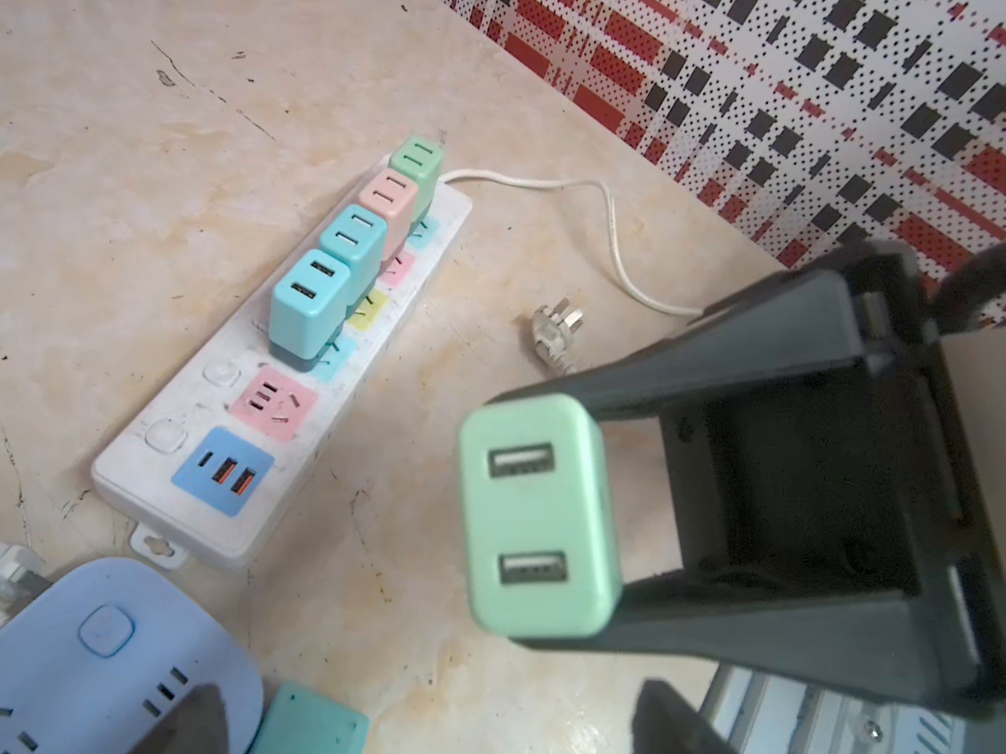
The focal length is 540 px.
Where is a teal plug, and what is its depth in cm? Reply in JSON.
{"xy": [543, 558], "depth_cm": 9.5}
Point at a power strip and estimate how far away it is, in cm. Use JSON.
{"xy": [203, 468], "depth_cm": 25.1}
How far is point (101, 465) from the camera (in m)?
0.24
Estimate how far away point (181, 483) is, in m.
0.24
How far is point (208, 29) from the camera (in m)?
0.49
